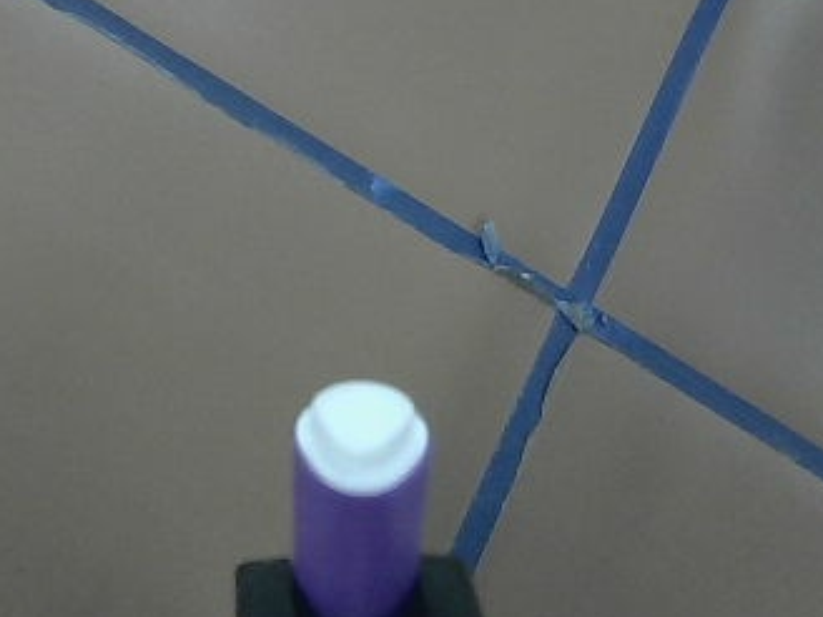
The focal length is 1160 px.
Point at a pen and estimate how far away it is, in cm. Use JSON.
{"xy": [352, 525], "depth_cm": 13.4}
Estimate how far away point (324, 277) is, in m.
0.373
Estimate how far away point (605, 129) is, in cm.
41.8
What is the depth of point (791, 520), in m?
0.391
